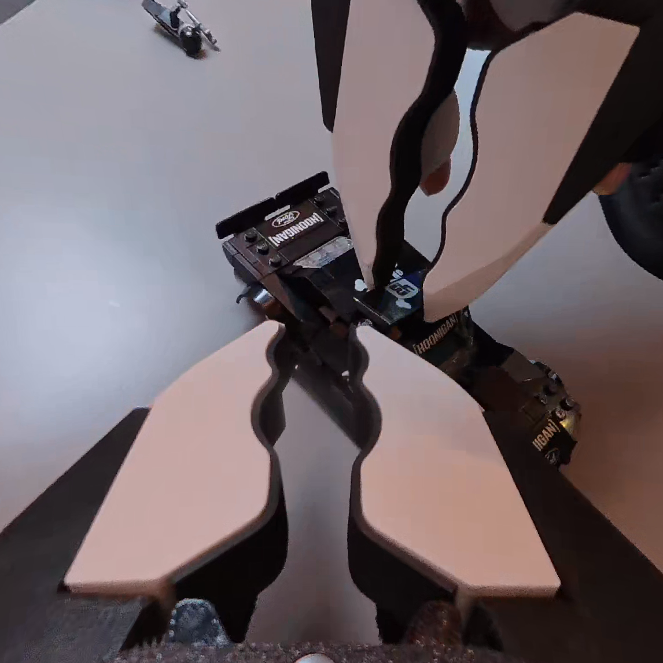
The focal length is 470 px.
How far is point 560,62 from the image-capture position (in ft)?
0.34

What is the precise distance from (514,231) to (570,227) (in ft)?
0.64

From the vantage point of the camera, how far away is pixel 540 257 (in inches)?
10.59

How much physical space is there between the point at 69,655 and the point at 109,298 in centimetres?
17.1

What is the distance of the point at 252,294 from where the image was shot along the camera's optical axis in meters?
0.18

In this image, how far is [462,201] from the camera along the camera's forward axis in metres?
0.13

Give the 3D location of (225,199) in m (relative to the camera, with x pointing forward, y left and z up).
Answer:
(0.246, 0.055, 0.067)

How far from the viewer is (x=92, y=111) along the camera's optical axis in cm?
26.2

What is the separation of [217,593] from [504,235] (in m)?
0.11

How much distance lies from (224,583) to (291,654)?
19 mm

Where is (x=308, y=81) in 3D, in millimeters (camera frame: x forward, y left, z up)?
(318, 16, 162)

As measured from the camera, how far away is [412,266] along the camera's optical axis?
18.9cm

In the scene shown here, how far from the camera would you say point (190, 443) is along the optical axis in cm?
8.3

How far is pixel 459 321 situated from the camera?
181 mm

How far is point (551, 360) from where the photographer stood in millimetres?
230

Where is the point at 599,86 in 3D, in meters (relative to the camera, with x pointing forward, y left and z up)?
(0.101, -0.055, 0.050)

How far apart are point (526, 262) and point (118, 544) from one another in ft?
0.83
